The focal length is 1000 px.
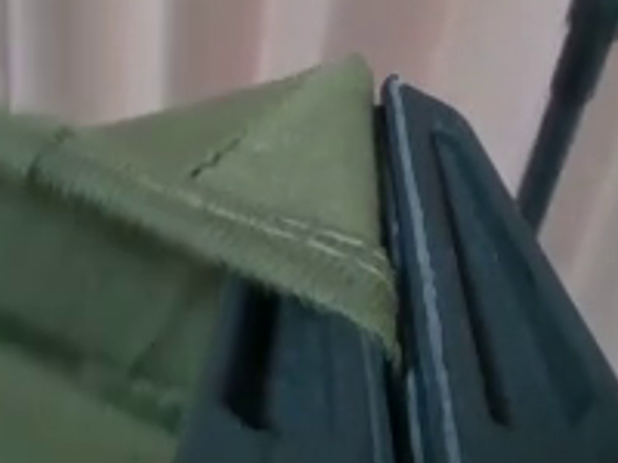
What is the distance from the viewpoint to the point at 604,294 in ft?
3.784

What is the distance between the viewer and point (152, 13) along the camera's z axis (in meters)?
1.059

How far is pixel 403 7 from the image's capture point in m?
0.979

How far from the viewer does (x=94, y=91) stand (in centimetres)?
115.9

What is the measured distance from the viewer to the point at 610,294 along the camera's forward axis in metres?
1.152
